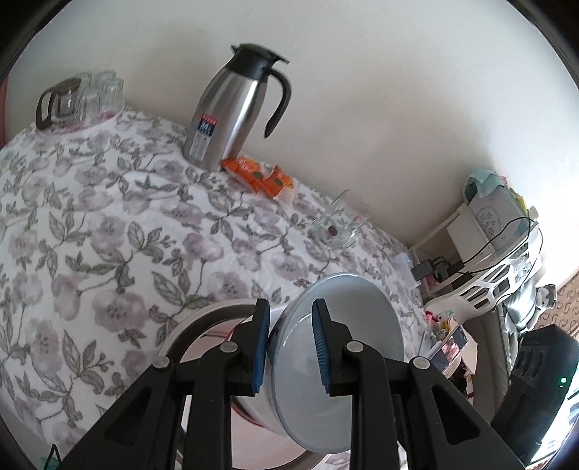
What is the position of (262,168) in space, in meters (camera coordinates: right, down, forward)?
(-0.058, -0.179, 0.470)

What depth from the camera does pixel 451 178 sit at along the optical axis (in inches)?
22.28

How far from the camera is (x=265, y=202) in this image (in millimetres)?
459

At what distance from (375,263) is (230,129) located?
47.0 centimetres

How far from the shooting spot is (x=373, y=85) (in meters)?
0.41

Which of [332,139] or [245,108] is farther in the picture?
[332,139]

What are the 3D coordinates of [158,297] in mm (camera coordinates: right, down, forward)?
(-170, 64, 250)

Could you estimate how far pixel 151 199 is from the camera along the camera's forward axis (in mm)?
319

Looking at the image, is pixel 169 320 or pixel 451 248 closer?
pixel 169 320

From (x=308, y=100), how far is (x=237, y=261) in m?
0.41

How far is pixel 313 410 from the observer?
0.394ft

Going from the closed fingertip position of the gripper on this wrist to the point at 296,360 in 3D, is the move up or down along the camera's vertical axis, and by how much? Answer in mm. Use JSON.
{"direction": "down", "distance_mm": 41}

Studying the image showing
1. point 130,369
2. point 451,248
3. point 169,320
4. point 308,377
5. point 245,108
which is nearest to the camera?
point 308,377

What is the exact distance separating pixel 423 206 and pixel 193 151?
2.347 ft

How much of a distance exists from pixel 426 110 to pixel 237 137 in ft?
1.64

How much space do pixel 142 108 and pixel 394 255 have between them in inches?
34.62

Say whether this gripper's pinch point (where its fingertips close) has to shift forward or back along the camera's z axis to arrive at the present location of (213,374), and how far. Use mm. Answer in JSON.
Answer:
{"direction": "back", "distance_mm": 68}

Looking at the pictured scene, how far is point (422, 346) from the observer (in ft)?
1.55

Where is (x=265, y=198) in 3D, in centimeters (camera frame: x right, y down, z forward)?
(-5.0, -10.7, 46.5)

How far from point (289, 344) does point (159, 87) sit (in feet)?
2.13

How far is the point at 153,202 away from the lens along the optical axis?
31.7cm

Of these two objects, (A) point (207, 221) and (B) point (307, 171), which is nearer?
(A) point (207, 221)

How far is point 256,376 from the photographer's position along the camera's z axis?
0.07m

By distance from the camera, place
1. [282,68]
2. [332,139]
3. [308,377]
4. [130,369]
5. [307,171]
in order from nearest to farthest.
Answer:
1. [308,377]
2. [130,369]
3. [282,68]
4. [332,139]
5. [307,171]

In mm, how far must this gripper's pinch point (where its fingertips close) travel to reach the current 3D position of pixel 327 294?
28

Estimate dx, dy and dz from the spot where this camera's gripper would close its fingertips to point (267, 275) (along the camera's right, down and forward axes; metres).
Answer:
(-0.034, 0.009, 0.234)

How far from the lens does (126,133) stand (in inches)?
14.07
